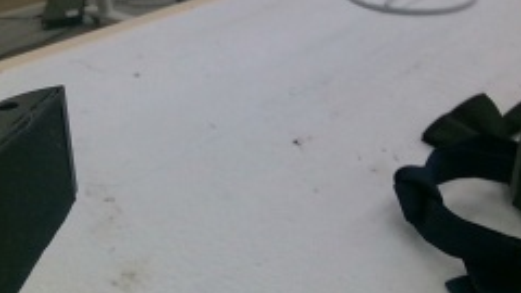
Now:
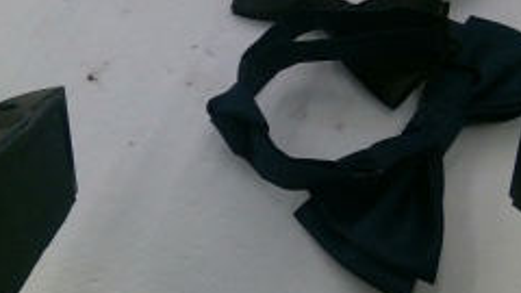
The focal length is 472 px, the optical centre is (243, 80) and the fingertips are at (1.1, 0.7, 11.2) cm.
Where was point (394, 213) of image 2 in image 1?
out of view
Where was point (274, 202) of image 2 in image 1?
[428, 270]
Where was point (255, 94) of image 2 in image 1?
[435, 182]
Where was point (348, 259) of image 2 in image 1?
out of view
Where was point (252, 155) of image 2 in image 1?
[423, 219]
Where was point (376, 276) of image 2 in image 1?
out of view
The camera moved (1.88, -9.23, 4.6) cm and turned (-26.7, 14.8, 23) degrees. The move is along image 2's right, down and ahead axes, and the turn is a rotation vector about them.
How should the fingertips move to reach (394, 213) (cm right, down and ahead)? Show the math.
In image 1: out of view, so can't triangulate
Depth ≈ 16.3 cm
Right of the camera = (x − centre x) × depth ÷ focal length = (394 − 243) × 16.3 ÷ 472 = 5.2 cm
Down from the camera = (y − centre y) × depth ÷ focal length = (213 − 80) × 16.3 ÷ 472 = 4.6 cm
From the fingertips = (right, down, depth) − fingertips = (5.2, 4.6, 16.3) − (1.1, 0.7, 11.2) = (4.1, 3.9, 5.1) cm
If I closed now, would that point be between the fingertips? no
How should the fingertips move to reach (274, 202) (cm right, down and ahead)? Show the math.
In image 1: (428, 270)
Lens distortion: small
Without the rotation = (428, 270) rotated by (26.7, -14.8, -23) degrees = (305, -14)
Shift in y = -14 − 202 = -216 px
Pixels from centre = -14 − 80 = -94 px
Depth = (focal length × move down − pixels from centre × move ahead) ÷ shift = (472 × (-9.23) − (-94) × 4.6) ÷ (-216) = (-4356.56 − (-432.4)) ÷ (-216) = -3924.16 ÷ (-216) = 18.2 cm
Right of the camera = (x − centre x) × depth ÷ focal length = (274 − 243) × 18.2 ÷ 472 = 1.2 cm
Down from the camera = (y − centre y) × depth ÷ focal length = (202 − 80) × 18.2 ÷ 472 = 4.7 cm
From the fingertips = (right, down, depth) − fingertips = (1.2, 4.7, 18.2) − (1.1, 0.7, 11.2) = (0.1, 4.0, 7.0) cm
If I closed now, would that point be between the fingertips? no
